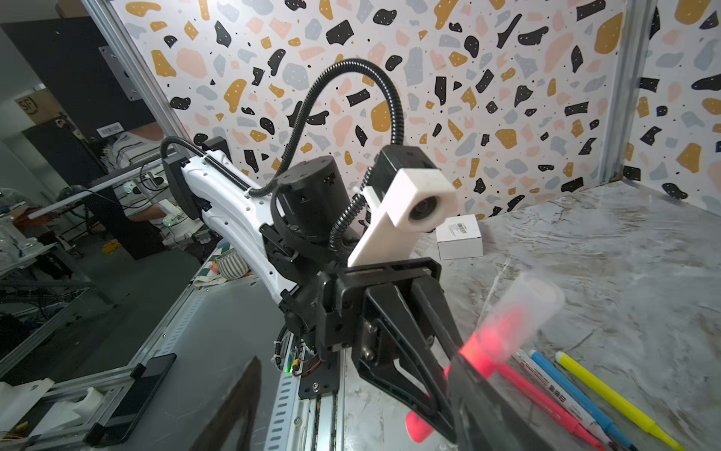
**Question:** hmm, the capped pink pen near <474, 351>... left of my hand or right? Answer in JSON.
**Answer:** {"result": "right"}

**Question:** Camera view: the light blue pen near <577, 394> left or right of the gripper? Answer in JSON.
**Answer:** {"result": "right"}

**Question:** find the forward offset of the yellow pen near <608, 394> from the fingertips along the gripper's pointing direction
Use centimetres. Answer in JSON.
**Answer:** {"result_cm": 12.7}

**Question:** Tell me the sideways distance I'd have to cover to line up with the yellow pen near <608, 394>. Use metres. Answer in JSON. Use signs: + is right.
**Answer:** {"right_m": 0.305}

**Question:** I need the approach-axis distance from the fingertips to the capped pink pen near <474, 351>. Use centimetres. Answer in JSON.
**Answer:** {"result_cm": 1.4}

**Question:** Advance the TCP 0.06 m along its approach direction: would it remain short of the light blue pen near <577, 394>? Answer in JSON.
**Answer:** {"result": true}

